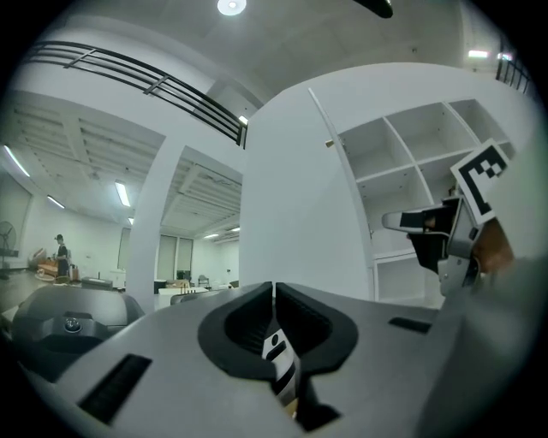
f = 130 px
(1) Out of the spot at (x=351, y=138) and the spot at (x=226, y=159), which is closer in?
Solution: the spot at (x=351, y=138)
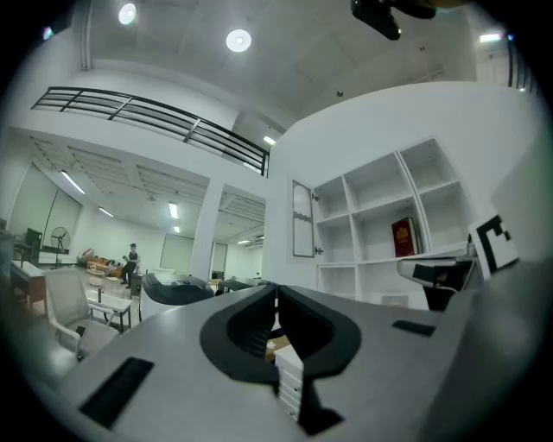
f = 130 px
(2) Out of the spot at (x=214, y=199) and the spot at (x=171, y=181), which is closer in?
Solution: the spot at (x=214, y=199)
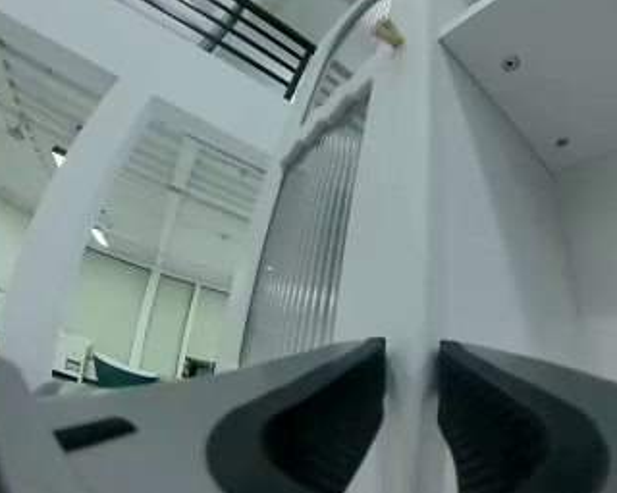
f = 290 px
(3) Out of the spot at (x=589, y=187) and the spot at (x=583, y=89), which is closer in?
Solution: the spot at (x=583, y=89)
